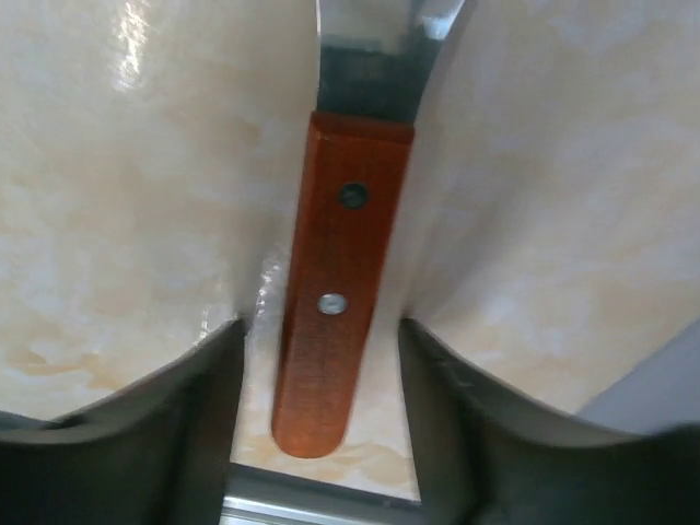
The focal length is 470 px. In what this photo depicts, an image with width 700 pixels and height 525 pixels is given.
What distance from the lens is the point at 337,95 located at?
0.10 m

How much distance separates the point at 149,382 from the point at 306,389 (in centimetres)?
5.7

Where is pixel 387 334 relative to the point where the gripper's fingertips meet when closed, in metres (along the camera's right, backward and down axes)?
(0.021, -0.006, 0.002)

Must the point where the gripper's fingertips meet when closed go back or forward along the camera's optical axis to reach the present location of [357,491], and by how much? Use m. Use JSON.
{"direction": "forward", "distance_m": 0.076}

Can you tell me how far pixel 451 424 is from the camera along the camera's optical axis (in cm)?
8.7

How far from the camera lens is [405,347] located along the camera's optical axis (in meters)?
0.14

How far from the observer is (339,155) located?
9.8 centimetres

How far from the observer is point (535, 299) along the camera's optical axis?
147 millimetres

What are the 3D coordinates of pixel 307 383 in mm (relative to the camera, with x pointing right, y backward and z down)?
(-12, -138, 35)

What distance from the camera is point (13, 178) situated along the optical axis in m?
0.12

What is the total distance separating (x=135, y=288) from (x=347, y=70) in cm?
8.8

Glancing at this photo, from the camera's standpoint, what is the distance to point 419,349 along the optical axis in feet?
0.39

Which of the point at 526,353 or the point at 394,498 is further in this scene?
the point at 394,498

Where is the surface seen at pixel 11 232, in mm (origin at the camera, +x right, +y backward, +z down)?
(-92, -125, -8)

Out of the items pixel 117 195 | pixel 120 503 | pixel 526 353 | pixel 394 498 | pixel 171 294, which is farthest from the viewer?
pixel 394 498

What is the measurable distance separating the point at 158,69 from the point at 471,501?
0.339 feet

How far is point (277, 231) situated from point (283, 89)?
1.51 inches

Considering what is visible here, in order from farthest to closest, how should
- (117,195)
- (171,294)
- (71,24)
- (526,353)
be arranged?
(526,353), (171,294), (117,195), (71,24)

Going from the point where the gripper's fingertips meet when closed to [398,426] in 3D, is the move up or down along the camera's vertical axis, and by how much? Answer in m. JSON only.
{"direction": "down", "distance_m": 0.043}

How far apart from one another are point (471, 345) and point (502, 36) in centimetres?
9.6

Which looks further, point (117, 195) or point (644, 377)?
point (644, 377)

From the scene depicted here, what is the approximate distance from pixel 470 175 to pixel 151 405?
0.292 feet

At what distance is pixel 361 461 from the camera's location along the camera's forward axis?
0.669ft

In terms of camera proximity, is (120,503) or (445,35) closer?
(120,503)

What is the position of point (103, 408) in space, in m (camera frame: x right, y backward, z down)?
(-0.043, -0.081, 0.026)

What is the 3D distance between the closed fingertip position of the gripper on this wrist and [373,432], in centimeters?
6.6

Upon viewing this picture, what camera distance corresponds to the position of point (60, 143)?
110mm
